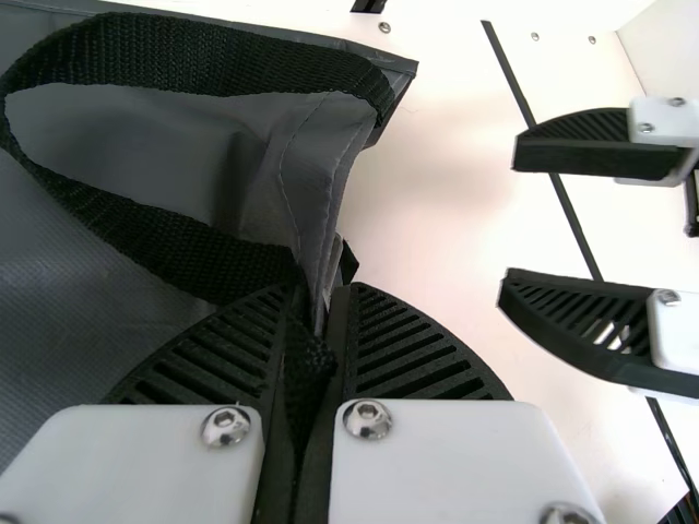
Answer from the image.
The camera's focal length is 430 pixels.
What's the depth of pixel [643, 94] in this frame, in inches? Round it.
The depth is 26 in.
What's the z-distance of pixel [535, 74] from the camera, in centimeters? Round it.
54 cm from the camera.
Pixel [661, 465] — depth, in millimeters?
Its depth is about 453 mm.
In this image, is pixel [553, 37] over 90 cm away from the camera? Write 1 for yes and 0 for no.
0
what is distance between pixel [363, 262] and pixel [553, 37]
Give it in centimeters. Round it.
47 cm or so.
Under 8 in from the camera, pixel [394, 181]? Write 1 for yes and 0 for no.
0
